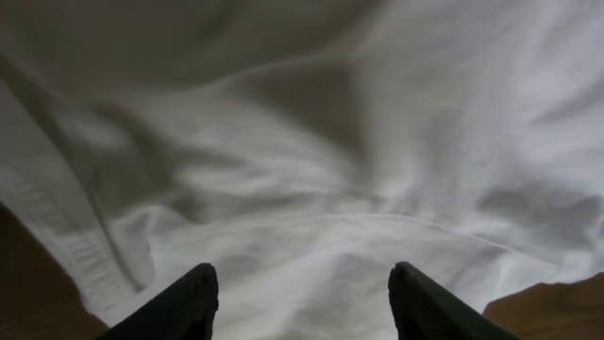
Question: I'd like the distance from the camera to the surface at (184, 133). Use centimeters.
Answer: About 9.0 cm.

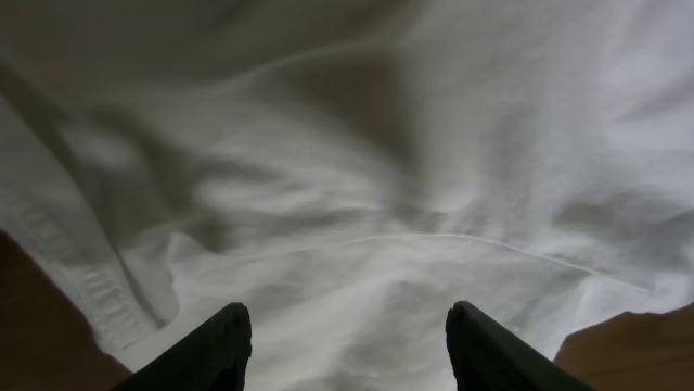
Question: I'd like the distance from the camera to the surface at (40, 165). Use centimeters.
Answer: About 8.5 cm.

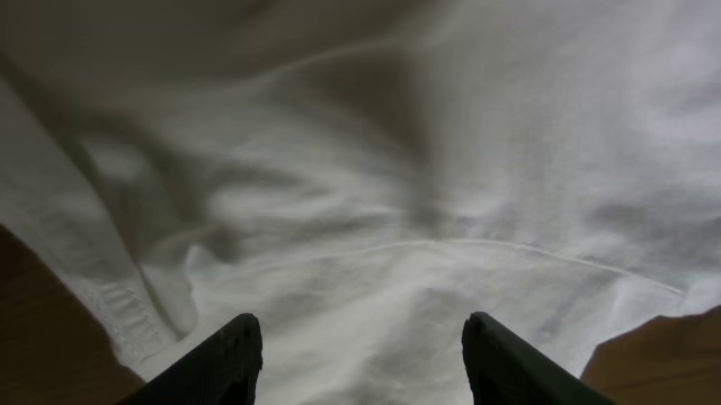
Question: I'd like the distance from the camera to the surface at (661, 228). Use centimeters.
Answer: About 12.4 cm.

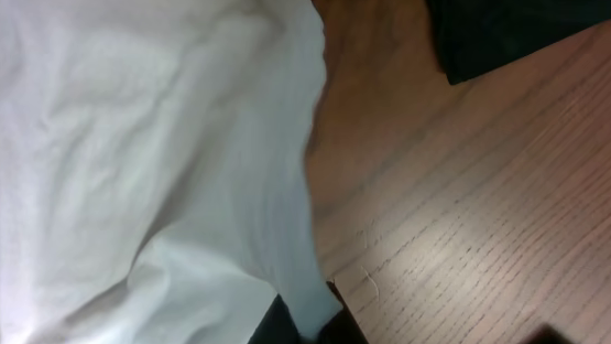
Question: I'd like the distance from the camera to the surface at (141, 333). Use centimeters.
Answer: About 25.6 cm.

